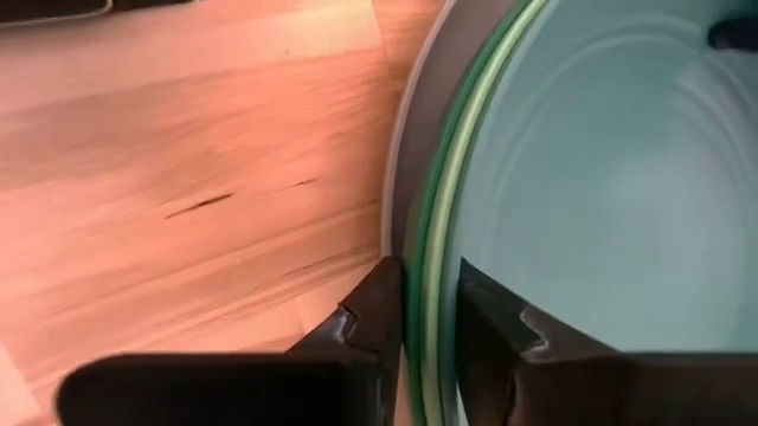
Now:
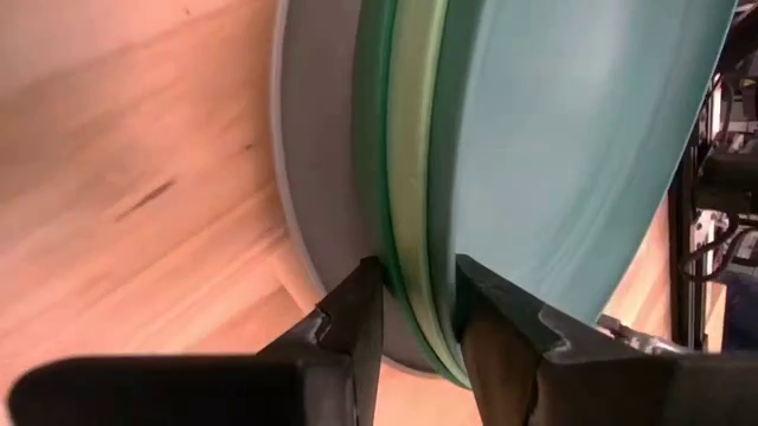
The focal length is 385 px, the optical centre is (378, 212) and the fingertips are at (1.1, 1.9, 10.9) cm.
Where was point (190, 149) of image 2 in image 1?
[257, 168]
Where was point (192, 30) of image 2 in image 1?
[288, 69]
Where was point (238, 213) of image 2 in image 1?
[286, 240]
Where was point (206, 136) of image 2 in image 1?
[276, 160]
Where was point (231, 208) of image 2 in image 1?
[281, 233]
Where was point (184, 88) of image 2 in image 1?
[268, 114]
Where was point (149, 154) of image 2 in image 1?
[220, 164]
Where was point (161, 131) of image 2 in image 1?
[236, 147]
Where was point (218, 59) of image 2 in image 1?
[305, 97]
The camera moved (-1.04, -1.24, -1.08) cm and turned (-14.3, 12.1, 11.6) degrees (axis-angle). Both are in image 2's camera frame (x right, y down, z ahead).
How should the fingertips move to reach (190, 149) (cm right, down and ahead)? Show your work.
Same point in image 1: (257, 168)
Lens distortion: small
Without the rotation = (257, 168) rotated by (14.3, -12.1, -11.6) degrees = (131, 95)
Shift in x = 131 - 190 = -59 px
Pixels from centre = 131 - 378 = -247 px
Depth = (focal length × move right - pixels from centre × move ahead) / shift = (385 × (-1.04) - (-247) × (-1.08)) / (-59) = (-400.4 - 266.76) / (-59) = -667.16 / (-59) = 11.3 cm
Right of the camera = (x - centre x) × depth / focal length = (190 - 378) × 11.3 / 385 = -5.5 cm
Down from the camera = (y - centre y) × depth / focal length = (149 - 212) × 11.3 / 385 = -1.8 cm
From the fingertips = (right, down, depth) - fingertips = (-5.5, -1.8, 11.3) - (1.1, 1.9, 10.9) = (-6.6, -3.7, 0.4) cm
Between the fingers? no
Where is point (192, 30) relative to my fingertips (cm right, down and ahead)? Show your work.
Same point in image 1: (288, 69)
Lens distortion: small
Without the rotation = (288, 69) rotated by (14.3, -12.1, -11.6) degrees = (130, -37)
Shift in y = -37 - 30 = -67 px
Pixels from centre = -37 - 212 = -249 px
Depth = (focal length × move down - pixels from centre × move ahead) / shift = (385 × (-1.24) - (-249) × (-1.08)) / (-67) = (-477.4 - 268.92) / (-67) = -746.32 / (-67) = 11.1 cm
Right of the camera = (x - centre x) × depth / focal length = (192 - 378) × 11.1 / 385 = -5.4 cm
Down from the camera = (y - centre y) × depth / focal length = (30 - 212) × 11.1 / 385 = -5.2 cm
From the fingertips = (right, down, depth) - fingertips = (-5.4, -5.2, 11.1) - (1.1, 1.9, 10.9) = (-6.5, -7.1, 0.2) cm
Between the fingers? no
